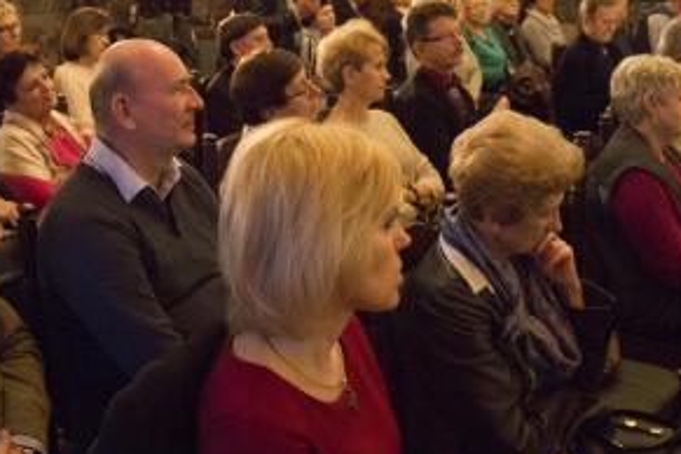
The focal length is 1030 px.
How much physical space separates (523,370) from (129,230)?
0.83 metres

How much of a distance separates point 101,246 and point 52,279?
14cm

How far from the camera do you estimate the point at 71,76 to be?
437 cm

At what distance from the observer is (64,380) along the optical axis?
2162 millimetres

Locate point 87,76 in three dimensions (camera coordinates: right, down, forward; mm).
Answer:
(-1106, -660, 4433)

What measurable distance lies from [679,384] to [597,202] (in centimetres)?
59

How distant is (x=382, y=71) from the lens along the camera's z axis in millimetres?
3426

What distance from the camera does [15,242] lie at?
252 centimetres

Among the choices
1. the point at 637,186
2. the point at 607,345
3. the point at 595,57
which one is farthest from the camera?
the point at 595,57

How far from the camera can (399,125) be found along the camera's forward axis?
367cm

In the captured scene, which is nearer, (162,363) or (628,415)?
(162,363)

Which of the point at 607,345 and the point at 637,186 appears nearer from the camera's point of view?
the point at 607,345

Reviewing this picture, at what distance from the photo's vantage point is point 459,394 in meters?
1.81

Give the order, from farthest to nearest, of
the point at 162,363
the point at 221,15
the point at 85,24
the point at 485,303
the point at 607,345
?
the point at 221,15
the point at 85,24
the point at 607,345
the point at 485,303
the point at 162,363

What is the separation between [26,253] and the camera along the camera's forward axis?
2200 mm

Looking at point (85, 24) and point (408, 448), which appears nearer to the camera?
point (408, 448)

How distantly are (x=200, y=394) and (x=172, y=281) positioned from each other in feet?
3.08

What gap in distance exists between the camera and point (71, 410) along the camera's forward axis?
85.3 inches

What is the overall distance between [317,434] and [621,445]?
2.67 ft

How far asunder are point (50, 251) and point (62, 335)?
0.19 m

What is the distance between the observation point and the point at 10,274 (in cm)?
232

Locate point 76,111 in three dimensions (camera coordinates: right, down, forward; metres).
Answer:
(-1.12, -0.49, 4.28)

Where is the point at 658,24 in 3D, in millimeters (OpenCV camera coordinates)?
(2154, -1375, 7043)
